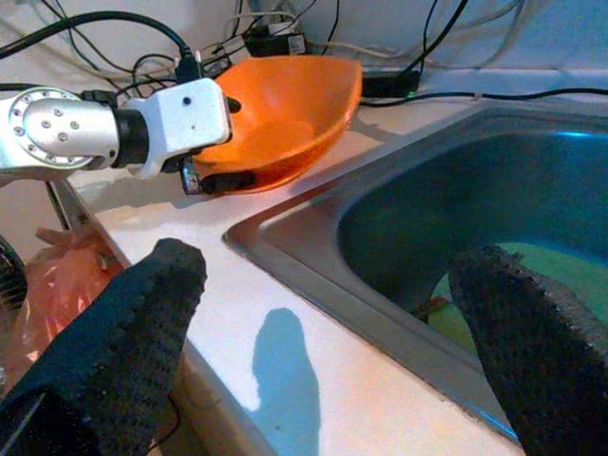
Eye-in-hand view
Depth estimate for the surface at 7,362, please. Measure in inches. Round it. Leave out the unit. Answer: 18
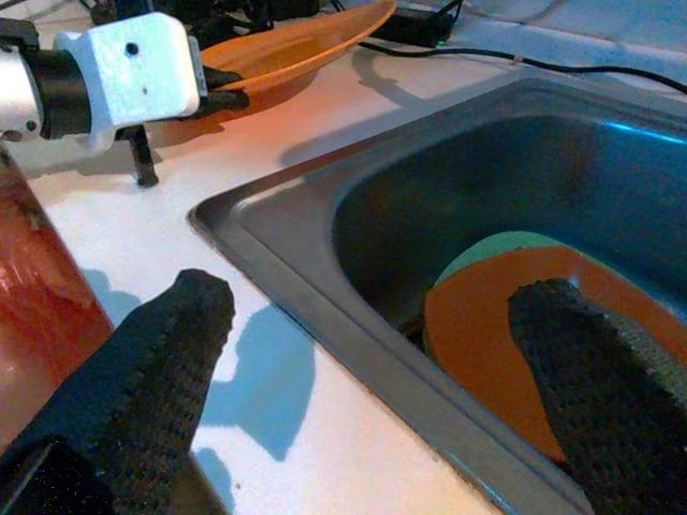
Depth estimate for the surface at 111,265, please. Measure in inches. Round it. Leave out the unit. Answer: 9
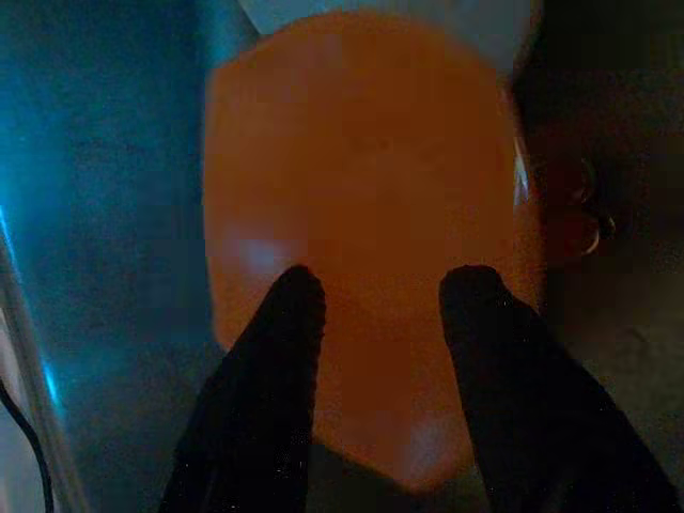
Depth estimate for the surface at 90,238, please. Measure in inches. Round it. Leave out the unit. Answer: 11
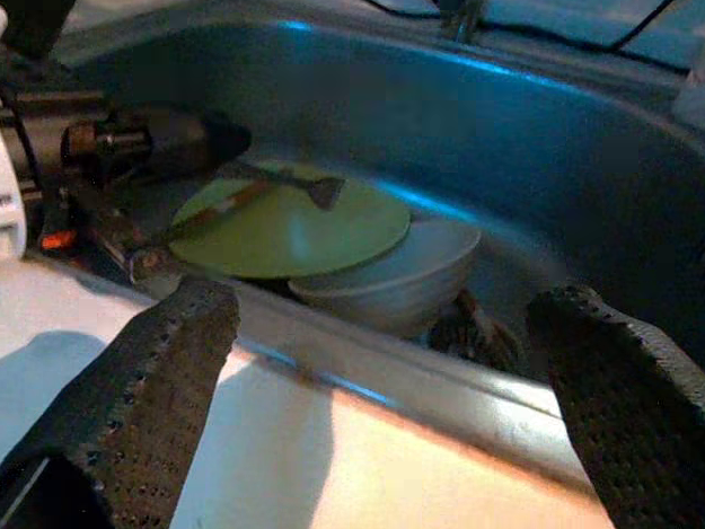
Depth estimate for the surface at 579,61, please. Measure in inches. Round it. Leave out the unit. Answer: 17
